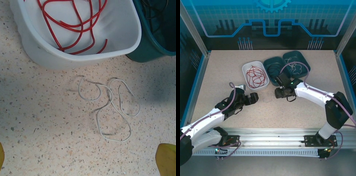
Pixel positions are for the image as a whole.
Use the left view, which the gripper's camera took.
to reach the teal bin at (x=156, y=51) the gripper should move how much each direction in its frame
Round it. right by 12 cm, up by 3 cm, forward by 17 cm
